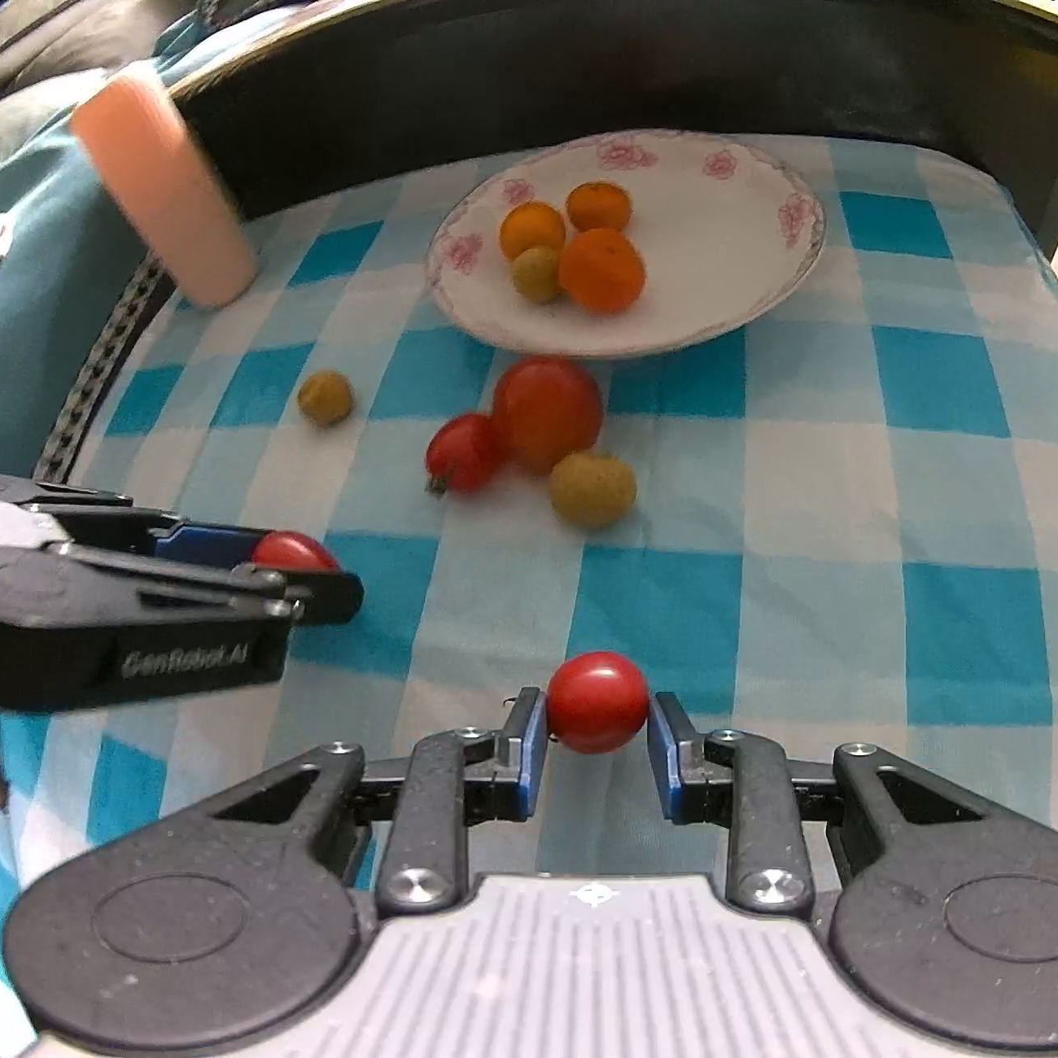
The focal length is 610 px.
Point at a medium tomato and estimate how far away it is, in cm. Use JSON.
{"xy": [547, 409], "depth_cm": 20.6}
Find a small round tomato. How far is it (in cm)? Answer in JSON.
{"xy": [596, 696], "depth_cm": 13.6}
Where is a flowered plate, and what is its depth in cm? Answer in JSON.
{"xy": [727, 229], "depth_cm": 25.9}
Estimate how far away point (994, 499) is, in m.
0.191
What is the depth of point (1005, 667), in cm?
16.7
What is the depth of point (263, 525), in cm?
24.7
